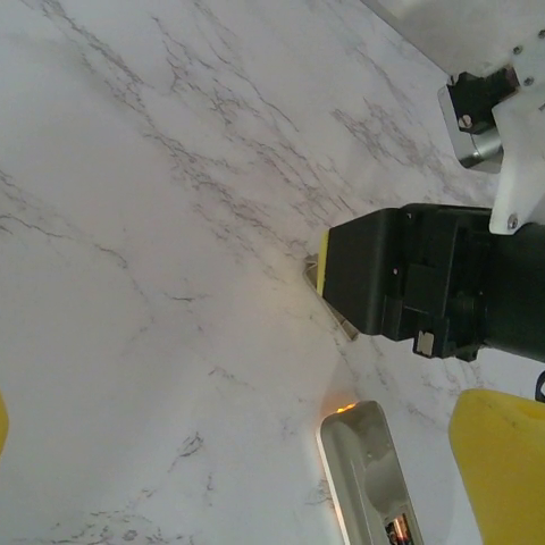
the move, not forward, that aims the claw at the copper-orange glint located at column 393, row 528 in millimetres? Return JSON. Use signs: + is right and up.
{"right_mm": 87, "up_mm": -161}

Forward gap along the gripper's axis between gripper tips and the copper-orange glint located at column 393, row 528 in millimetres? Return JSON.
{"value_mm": 69}

